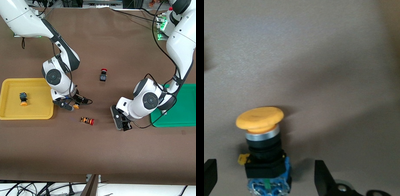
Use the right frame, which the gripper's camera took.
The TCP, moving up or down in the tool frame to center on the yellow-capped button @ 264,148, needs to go 1.1in up.
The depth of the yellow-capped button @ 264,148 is 5.2in.
